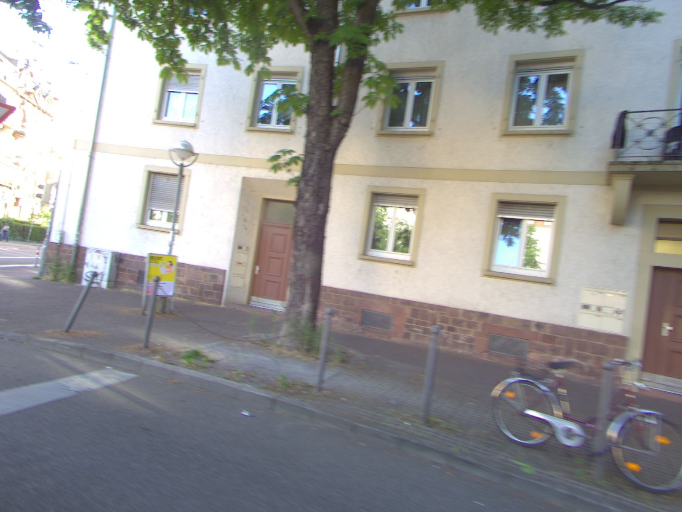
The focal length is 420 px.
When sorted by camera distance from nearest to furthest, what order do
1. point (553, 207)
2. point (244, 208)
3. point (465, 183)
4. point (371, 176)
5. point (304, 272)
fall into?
point (304, 272) → point (553, 207) → point (465, 183) → point (371, 176) → point (244, 208)

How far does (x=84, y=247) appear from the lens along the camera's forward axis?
503 inches

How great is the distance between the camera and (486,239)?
9242mm

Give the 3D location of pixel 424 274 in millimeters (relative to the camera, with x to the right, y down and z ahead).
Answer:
(1963, 406, 9788)

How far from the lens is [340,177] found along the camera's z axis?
35.7 ft

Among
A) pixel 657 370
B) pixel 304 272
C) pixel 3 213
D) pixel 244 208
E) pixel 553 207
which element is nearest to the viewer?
pixel 304 272

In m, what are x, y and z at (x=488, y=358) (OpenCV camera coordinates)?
(3.18, 2.12, 8.89)

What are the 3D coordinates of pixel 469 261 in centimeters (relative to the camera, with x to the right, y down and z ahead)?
(289, 12, 936)

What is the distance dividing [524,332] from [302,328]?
479 cm

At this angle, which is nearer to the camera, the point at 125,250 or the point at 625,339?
the point at 625,339

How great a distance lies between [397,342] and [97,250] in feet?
29.2

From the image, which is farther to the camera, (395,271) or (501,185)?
(395,271)

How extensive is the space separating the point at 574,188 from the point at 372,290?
487 cm

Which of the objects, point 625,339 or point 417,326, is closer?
point 625,339

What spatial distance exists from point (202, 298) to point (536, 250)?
8654 mm

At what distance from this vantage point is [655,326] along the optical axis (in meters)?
7.77

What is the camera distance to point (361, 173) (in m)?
10.7

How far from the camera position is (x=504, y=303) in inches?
352

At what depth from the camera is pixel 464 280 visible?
9372mm

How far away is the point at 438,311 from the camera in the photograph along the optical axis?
9467 mm

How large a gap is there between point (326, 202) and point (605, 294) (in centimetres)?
573

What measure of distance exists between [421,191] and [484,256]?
6.84 feet

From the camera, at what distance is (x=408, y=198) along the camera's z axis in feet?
33.7
